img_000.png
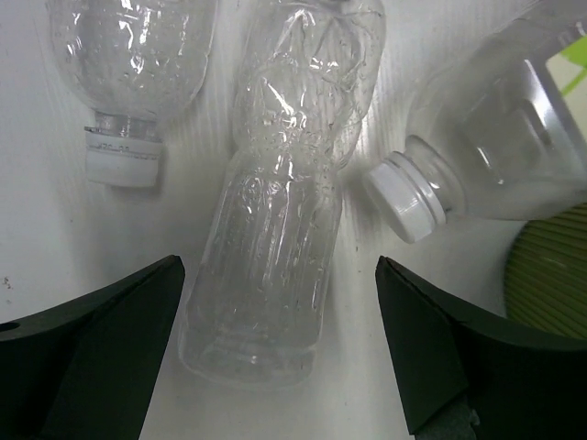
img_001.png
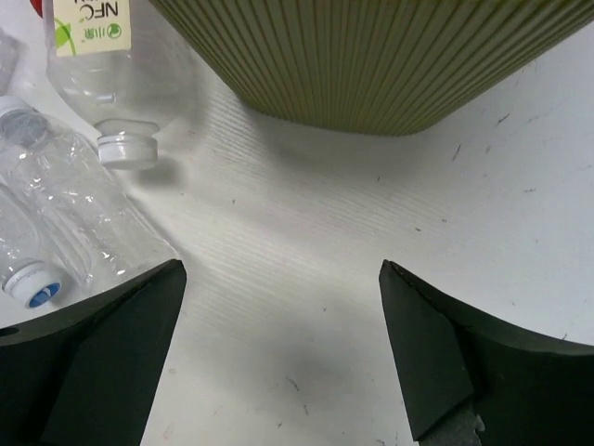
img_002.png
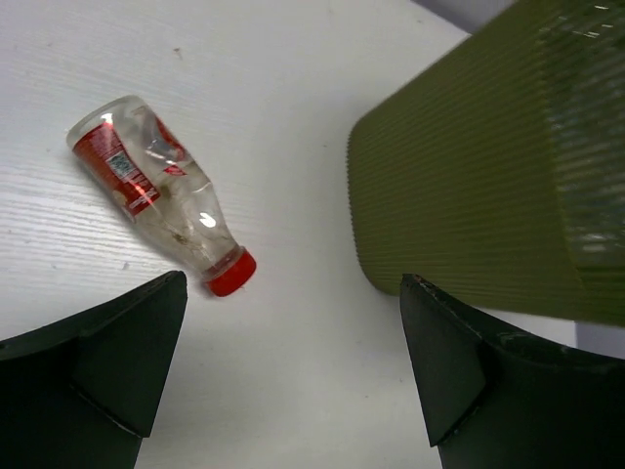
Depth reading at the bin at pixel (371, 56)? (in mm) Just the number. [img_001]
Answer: 158
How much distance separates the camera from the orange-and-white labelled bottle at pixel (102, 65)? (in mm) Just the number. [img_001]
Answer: 229
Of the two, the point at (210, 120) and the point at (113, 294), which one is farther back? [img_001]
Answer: point at (210, 120)
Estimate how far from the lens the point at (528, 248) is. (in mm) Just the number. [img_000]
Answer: 204
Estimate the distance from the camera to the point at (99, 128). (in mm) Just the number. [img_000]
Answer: 151
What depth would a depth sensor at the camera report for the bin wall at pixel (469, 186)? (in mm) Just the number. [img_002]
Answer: 252
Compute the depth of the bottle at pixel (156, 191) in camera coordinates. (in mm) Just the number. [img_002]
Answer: 250
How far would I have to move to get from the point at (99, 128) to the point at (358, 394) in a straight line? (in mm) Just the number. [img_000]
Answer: 211
